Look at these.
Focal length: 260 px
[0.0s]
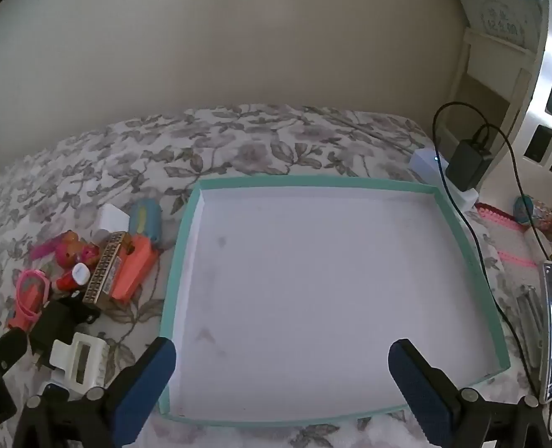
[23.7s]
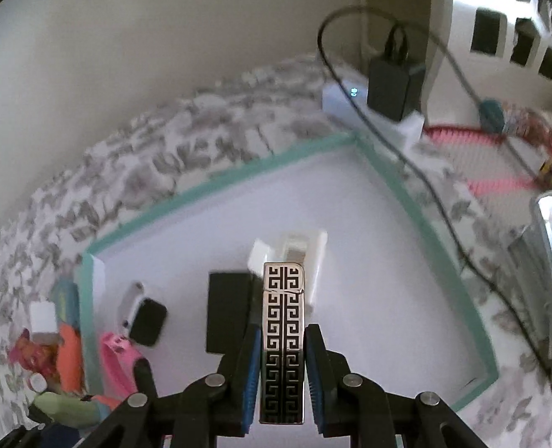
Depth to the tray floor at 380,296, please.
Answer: 167 millimeters
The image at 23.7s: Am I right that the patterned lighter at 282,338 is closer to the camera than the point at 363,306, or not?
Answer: Yes
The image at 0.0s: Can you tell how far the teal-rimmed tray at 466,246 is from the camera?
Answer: 222 millimeters
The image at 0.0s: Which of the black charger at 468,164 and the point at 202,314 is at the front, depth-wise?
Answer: The point at 202,314
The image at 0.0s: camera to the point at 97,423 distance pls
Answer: 41 millimeters
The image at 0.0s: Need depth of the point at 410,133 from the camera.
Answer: 441 millimeters
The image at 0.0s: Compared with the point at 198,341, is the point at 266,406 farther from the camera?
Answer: No
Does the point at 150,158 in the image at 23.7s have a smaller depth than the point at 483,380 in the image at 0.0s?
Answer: No
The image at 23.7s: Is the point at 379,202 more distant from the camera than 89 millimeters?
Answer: Yes
